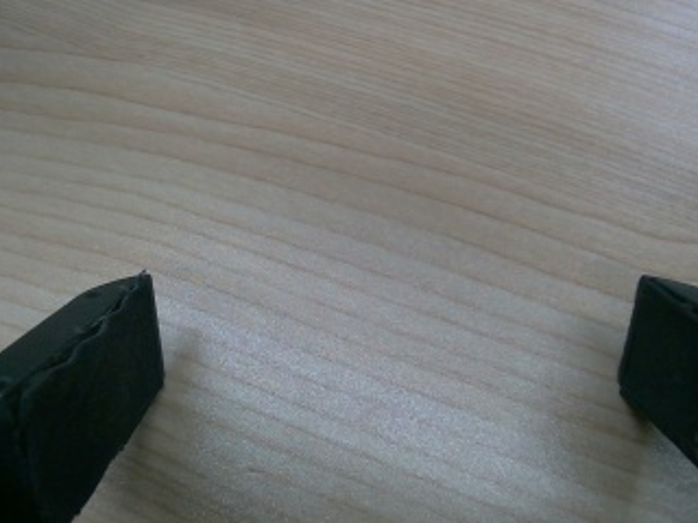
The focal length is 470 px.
how far pixel (345,46) from pixel (3,236)
Answer in centimetres. 10.3 cm.
how far away is pixel (83,147) from pixel (502,44)
Answer in centimetres. 12.1 cm.
what depth is pixel (3,236) at
Answer in centimetres. 11.1 cm.
What is the depth value of pixel (659,125) in centimetres? 12.6 cm.
How much is the distance from pixel (659,125) to pixel (424,53) in centimetres? 6.7 cm.
I need to know which is nearer the camera, pixel (121,190) or pixel (424,53). Pixel (121,190).
